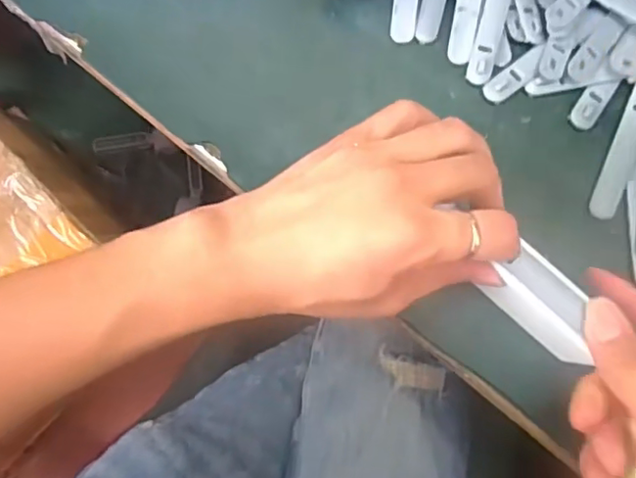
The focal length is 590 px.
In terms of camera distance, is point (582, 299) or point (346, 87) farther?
point (346, 87)

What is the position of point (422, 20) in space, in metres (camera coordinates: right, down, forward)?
(0.066, -0.140, 0.378)

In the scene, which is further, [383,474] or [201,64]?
[383,474]

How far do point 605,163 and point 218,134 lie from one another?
9.48 inches

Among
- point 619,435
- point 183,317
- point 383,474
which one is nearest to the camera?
point 183,317

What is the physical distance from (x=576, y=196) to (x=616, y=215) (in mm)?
24

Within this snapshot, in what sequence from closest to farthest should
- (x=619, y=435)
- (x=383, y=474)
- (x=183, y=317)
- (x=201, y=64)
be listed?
(x=183, y=317), (x=619, y=435), (x=201, y=64), (x=383, y=474)

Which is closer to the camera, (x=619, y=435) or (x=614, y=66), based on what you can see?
(x=619, y=435)

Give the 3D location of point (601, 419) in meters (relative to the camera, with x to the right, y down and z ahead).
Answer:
(0.132, 0.084, 0.302)

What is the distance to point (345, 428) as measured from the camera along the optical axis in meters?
0.46

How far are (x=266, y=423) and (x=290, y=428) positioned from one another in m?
0.02

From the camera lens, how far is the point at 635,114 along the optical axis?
1.254 feet

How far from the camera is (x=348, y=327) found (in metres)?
0.49

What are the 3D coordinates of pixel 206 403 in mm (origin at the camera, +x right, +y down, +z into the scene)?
(-94, 136, 502)

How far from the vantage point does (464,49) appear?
1.242 ft

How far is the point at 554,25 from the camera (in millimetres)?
374

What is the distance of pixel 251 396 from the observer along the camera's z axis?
0.50 meters

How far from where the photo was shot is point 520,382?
36.5 centimetres

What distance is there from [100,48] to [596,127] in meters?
0.32

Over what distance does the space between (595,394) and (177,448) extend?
289 mm

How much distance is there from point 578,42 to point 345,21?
0.15m

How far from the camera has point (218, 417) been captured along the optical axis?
48.5cm

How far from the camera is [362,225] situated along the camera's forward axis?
0.26 meters
